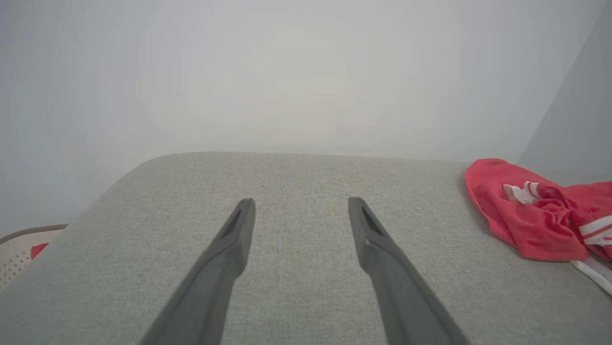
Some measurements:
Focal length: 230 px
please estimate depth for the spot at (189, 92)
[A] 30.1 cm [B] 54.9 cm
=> B
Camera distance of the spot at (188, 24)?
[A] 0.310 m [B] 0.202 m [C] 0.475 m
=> C
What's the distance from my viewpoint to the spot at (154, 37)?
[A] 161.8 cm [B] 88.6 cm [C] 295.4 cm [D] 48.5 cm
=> D
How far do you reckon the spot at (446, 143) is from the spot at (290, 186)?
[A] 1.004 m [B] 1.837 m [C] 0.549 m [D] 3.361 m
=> C
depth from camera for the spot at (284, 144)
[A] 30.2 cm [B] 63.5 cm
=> B
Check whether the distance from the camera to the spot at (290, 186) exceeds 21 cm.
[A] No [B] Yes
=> B
